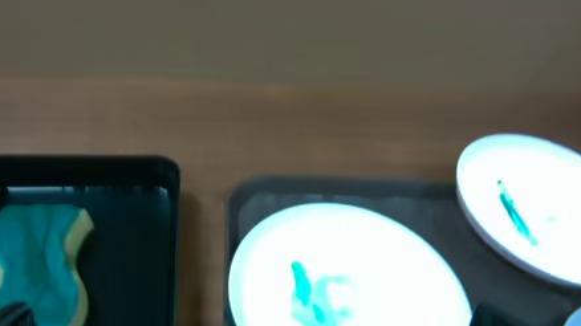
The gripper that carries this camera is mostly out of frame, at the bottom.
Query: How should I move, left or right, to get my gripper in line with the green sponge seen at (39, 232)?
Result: left
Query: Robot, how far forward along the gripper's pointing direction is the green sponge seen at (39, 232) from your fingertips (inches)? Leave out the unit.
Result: 8.0
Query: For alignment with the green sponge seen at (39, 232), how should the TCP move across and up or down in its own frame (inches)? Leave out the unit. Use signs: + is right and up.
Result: -6.5, -4.5
